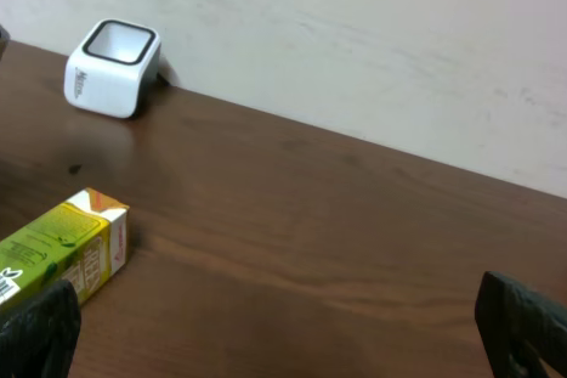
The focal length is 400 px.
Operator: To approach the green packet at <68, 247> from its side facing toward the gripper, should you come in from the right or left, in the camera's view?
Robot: right
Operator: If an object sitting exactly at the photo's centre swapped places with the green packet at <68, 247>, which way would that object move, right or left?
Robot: left
